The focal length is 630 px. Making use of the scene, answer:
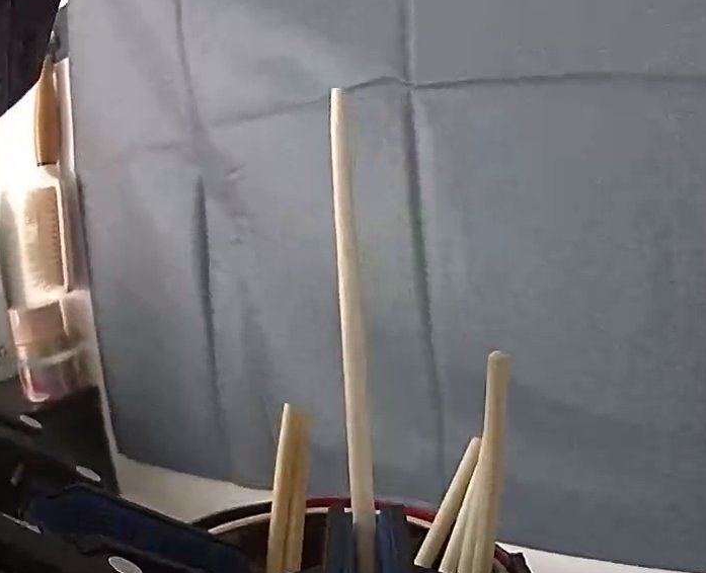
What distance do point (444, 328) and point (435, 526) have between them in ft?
0.827

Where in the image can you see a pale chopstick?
(350, 298)

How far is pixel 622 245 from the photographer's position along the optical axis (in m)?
0.331

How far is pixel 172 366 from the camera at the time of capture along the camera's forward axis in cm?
55.3

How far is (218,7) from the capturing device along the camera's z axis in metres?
0.461

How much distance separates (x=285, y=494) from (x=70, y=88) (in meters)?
0.569

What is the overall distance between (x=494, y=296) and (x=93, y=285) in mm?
418

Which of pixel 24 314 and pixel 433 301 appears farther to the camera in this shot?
pixel 24 314

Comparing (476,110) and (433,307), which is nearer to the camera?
(476,110)

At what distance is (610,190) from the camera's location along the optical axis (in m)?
0.330

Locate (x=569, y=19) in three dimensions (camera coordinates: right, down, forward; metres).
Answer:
(0.125, -0.160, 0.327)

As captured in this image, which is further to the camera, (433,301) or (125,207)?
(125,207)

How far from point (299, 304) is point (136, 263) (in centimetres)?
19.3

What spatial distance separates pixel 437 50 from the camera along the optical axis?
1.224 feet

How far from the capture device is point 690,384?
31.9 cm

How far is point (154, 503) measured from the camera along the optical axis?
1.986 feet

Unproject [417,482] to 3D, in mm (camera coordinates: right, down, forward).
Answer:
(47, 140, 430)

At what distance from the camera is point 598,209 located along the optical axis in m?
0.335
